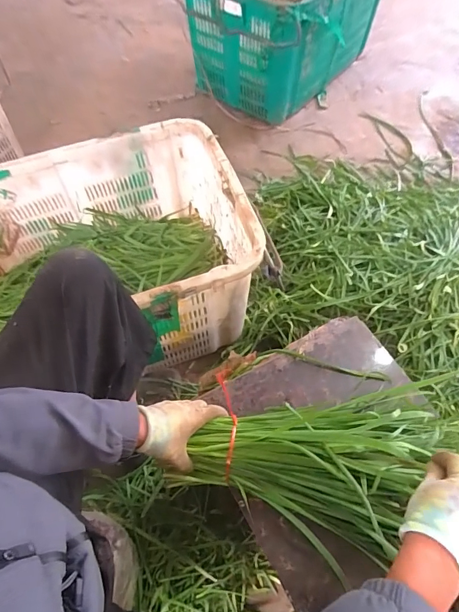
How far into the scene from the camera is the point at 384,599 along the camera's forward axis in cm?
31.1

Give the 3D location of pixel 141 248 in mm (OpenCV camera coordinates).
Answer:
(-226, -130, 1023)

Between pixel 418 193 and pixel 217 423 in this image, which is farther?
pixel 418 193

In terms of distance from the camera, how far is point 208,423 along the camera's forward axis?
57.0cm

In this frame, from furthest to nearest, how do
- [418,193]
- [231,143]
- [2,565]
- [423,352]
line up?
[231,143] > [418,193] > [423,352] > [2,565]

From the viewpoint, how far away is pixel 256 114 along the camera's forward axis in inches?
63.97

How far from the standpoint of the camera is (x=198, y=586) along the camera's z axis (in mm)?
682

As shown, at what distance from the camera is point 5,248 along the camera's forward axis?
1034 mm

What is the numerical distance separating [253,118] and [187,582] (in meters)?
1.551

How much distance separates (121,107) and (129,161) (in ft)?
2.381

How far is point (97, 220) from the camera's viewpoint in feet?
3.547

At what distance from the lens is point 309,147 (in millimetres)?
1483

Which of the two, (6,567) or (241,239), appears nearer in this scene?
(6,567)

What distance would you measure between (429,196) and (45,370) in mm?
1262

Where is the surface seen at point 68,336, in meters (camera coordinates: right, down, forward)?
(-0.228, 0.049, 0.540)

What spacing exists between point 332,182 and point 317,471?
1057 millimetres

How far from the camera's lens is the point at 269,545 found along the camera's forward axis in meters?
0.548

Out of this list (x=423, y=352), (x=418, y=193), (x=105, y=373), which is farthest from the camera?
(x=418, y=193)

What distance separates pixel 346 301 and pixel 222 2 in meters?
1.043

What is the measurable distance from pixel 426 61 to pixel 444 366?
1.581m

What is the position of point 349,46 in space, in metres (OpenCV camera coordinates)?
(0.456, -0.966, 1.741)

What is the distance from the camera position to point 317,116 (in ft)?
5.386

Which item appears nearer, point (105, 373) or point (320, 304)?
point (105, 373)
